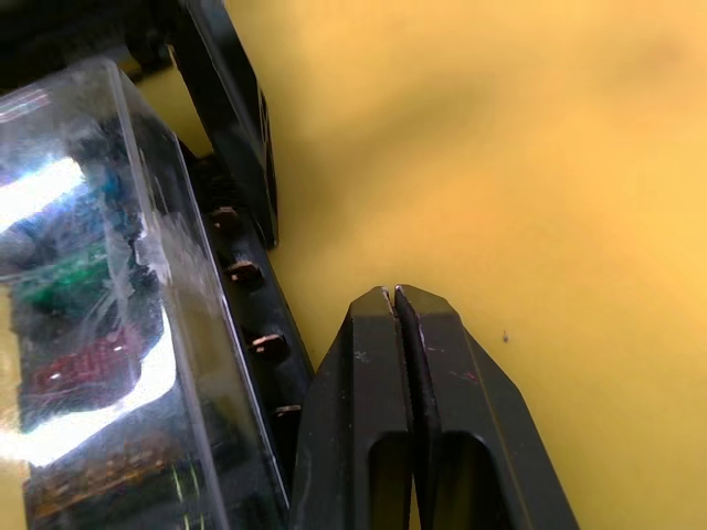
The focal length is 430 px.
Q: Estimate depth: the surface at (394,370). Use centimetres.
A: 6.5 centimetres
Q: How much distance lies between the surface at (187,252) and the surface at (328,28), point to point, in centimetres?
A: 9.7 centimetres
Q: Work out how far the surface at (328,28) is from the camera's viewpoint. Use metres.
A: 0.142 metres
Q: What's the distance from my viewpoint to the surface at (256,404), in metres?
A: 0.077 metres
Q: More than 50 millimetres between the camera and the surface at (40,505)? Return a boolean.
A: true
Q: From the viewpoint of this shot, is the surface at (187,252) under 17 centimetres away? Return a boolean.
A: true
